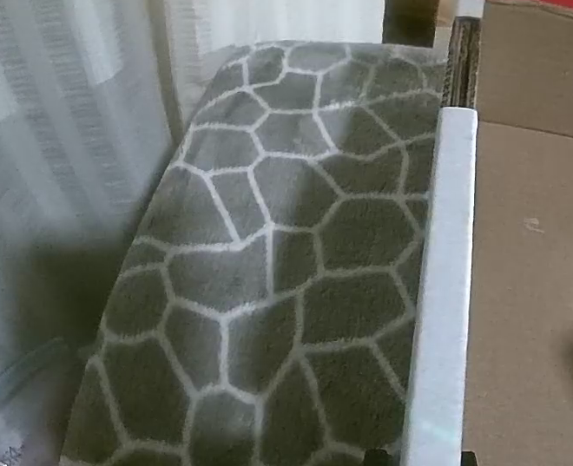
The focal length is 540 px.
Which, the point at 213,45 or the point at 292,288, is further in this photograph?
the point at 213,45

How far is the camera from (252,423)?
146 mm

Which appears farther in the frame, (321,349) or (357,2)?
(357,2)

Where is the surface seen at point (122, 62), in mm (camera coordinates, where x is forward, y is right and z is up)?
(277, -93, 95)

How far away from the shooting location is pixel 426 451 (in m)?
0.074

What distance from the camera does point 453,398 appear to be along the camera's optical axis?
79mm

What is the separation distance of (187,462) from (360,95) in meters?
0.167

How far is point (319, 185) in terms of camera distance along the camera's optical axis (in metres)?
0.201

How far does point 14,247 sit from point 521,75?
0.302 metres

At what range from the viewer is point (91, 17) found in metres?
0.247

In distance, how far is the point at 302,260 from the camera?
0.180 metres

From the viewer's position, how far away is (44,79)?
0.266 m

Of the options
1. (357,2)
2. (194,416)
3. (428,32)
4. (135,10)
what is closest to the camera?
(194,416)

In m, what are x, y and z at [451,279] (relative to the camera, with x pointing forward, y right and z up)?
(0.094, 0.030, -0.008)

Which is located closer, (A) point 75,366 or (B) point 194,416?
(B) point 194,416

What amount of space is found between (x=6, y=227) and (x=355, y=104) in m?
0.225

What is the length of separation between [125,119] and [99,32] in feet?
0.198

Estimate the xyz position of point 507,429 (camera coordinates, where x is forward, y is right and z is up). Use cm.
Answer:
(12.9, 5.9, -5.3)

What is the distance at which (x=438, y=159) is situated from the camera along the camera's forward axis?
115mm

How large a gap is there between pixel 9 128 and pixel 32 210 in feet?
0.204

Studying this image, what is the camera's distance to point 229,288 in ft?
0.579

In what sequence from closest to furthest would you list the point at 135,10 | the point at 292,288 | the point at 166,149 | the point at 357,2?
1. the point at 292,288
2. the point at 135,10
3. the point at 166,149
4. the point at 357,2

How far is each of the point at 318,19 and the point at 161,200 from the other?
246 mm
